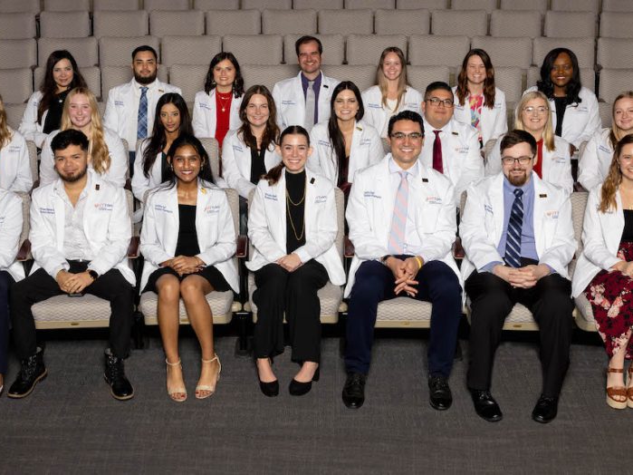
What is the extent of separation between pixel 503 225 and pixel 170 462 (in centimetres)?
177

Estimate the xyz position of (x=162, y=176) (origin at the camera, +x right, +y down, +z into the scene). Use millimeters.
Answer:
(-800, -318, 4298)

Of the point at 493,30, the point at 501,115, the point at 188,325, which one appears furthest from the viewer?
the point at 493,30

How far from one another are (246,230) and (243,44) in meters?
2.02

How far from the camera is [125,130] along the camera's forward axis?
4.96 m

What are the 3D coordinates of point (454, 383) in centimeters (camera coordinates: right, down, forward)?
(58, 62, 354)

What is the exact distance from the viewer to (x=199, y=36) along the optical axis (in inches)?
225

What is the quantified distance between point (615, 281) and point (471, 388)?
2.43 ft

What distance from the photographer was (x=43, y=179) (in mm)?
4357

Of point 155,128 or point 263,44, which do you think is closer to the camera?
point 155,128

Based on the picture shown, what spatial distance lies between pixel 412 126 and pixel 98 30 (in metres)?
3.21

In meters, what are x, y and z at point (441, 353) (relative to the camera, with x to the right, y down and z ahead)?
(0.51, 0.47, 3.40)

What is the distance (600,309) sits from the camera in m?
3.41

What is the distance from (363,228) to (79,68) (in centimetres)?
271

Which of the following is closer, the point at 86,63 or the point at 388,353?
the point at 388,353

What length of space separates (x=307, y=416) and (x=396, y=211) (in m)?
1.05

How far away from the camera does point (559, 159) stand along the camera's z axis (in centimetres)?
427

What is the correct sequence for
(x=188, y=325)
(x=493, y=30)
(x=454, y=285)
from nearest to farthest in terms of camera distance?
(x=454, y=285) < (x=188, y=325) < (x=493, y=30)

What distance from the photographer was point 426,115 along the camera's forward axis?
175 inches

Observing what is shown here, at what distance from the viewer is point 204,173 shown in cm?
392

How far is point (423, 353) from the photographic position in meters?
3.83

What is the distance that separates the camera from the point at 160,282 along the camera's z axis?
11.3 feet

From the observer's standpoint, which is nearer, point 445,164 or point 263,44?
point 445,164
